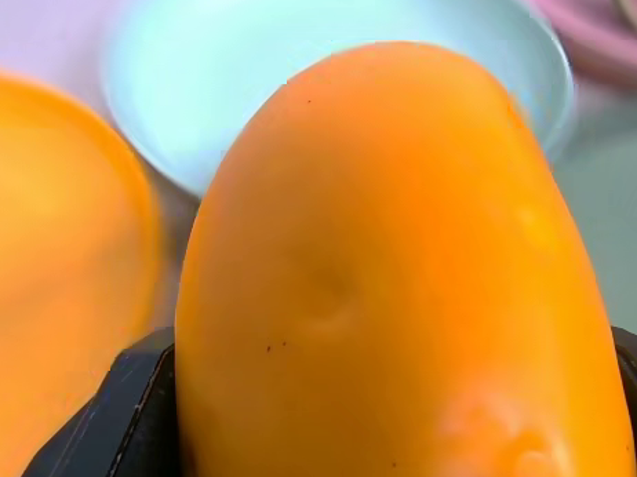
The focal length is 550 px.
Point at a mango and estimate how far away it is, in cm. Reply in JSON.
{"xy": [400, 353], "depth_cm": 5.9}
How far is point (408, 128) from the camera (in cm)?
6.7
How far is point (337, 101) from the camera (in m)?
0.071
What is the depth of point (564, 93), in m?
0.234
